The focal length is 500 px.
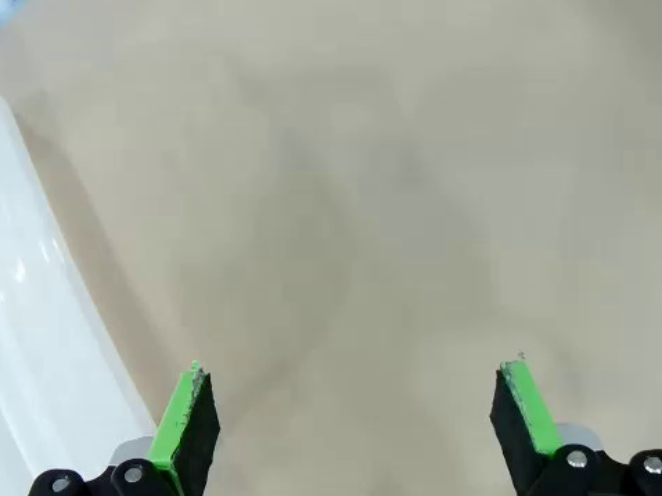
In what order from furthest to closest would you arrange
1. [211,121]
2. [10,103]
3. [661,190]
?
[10,103]
[211,121]
[661,190]

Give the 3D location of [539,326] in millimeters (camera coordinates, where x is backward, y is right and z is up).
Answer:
(-229, 101, -38)

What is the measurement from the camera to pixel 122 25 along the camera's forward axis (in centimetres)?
28.9

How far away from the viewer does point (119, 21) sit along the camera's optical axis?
0.950ft

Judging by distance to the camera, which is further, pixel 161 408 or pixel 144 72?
pixel 144 72

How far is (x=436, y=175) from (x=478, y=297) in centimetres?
6.4

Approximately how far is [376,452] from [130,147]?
21.6 centimetres

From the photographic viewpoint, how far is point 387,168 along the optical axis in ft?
0.819

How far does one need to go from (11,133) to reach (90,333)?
14.4 cm

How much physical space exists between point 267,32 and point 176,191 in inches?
4.10

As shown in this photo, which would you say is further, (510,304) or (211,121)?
(211,121)

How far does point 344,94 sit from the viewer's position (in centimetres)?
25.8

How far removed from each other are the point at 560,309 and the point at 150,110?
0.250 meters

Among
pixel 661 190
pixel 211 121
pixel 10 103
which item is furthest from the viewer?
pixel 10 103

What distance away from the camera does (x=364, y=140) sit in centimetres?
25.3

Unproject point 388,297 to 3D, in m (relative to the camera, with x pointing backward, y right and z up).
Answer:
(-0.243, 0.028, -0.024)

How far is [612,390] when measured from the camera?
219 millimetres

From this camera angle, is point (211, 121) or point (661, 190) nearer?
point (661, 190)

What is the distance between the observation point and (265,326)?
0.251 meters

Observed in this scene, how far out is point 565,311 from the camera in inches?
8.96

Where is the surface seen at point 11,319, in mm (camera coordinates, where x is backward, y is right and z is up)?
(-164, -122, -27)

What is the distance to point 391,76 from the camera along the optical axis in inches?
10.02

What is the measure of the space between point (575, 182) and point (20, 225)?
280mm
